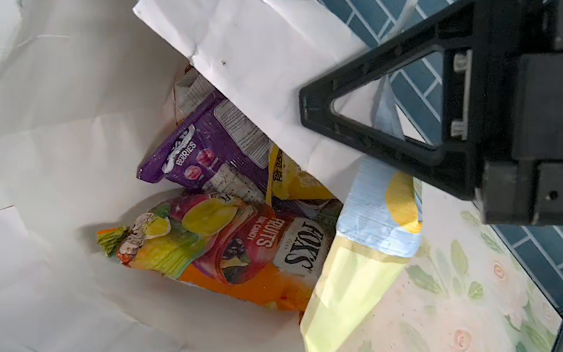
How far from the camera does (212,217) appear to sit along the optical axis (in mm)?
238

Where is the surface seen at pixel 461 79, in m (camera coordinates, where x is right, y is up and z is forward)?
(0.062, 0.031, 0.135)

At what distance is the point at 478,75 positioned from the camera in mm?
122

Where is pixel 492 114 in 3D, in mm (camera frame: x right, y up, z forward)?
(67, 18, 120)

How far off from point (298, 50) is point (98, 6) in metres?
0.089

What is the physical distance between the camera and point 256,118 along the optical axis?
17.3cm

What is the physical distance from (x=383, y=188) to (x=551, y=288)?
602 mm

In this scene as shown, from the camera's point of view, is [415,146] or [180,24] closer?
[415,146]

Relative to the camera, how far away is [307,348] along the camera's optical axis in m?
0.161

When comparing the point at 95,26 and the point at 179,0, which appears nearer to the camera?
the point at 179,0

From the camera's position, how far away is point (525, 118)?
104 millimetres

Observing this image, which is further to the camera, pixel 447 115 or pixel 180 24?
pixel 180 24

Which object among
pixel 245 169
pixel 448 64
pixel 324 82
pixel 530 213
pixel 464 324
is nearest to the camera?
pixel 530 213

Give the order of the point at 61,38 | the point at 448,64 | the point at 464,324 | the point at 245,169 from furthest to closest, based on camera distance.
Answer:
the point at 464,324 → the point at 245,169 → the point at 61,38 → the point at 448,64

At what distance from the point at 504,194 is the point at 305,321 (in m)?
0.092

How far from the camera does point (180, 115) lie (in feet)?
0.922

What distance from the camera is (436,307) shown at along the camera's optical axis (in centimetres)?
42.4

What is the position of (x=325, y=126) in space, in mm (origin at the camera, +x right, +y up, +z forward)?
(18, 17, 161)

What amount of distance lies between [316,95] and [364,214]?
0.047m

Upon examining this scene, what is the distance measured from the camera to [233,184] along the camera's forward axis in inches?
10.20

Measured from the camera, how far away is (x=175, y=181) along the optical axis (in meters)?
0.269

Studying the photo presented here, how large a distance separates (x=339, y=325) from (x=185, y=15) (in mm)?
131

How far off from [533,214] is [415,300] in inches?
13.31
